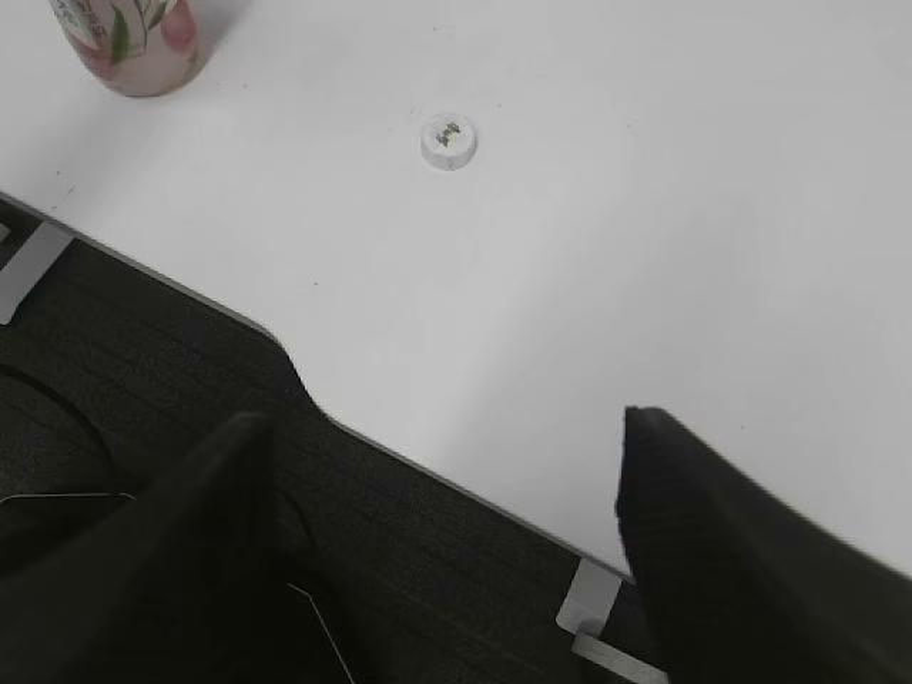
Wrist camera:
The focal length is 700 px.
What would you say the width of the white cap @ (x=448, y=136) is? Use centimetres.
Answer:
2.9 centimetres
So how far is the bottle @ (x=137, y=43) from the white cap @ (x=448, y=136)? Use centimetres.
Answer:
16.4 centimetres
